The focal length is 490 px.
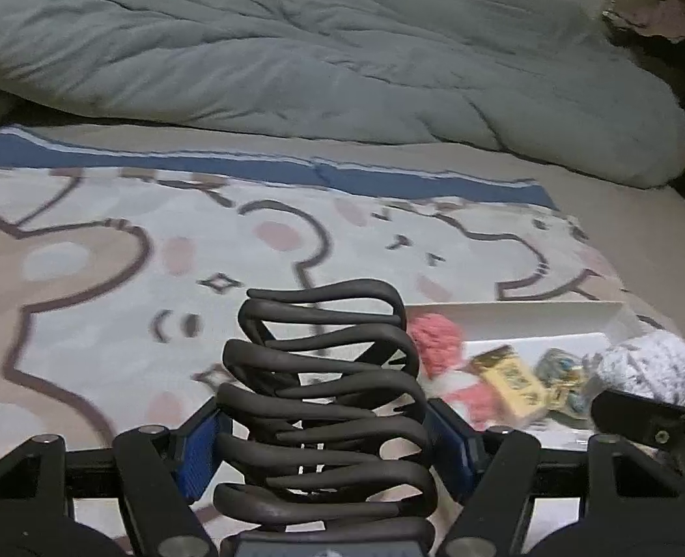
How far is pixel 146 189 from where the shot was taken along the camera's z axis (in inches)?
18.32

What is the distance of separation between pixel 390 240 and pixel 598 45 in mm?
1078

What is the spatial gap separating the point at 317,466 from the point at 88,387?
254 mm

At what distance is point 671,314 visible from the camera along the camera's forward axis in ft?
2.084

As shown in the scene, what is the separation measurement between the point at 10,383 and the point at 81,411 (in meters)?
0.062

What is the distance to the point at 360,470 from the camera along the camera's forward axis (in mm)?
119

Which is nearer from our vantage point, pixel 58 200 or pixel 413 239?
pixel 58 200

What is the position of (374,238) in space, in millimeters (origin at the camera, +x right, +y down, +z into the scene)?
(35, -44, 535)

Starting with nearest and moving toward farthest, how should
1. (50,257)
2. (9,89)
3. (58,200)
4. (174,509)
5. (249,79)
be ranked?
(174,509) → (50,257) → (58,200) → (9,89) → (249,79)

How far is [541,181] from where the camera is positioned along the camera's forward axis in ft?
2.742

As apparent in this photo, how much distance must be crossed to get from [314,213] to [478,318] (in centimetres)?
21.0

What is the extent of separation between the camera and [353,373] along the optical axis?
139 millimetres

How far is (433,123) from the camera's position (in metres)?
0.794

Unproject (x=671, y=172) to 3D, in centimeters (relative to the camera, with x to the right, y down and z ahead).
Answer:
(86.2, -28.4, 104.0)

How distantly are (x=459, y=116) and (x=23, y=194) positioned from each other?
27.08 inches

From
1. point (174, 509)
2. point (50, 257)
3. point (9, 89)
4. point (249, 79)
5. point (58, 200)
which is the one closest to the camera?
point (174, 509)

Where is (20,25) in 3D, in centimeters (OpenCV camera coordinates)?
(-40.1, -32.5, 45.1)

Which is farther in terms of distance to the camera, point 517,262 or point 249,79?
point 249,79

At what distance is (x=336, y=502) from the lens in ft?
0.398

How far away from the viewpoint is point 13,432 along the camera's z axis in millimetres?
261

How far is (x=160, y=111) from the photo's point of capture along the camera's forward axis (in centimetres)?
60.8

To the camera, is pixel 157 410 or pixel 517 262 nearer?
pixel 157 410

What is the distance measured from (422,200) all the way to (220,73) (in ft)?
1.095
